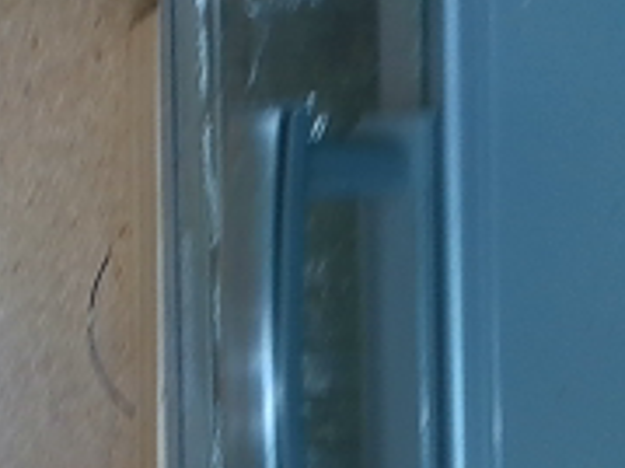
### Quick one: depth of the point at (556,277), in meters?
0.271 metres

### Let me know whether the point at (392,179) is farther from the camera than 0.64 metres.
no

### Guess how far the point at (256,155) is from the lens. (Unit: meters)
0.236 metres

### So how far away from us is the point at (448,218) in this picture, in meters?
0.263 metres

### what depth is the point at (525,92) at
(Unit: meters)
0.266 metres

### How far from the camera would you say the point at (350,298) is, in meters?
0.284 metres

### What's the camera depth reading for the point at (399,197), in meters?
0.264 metres

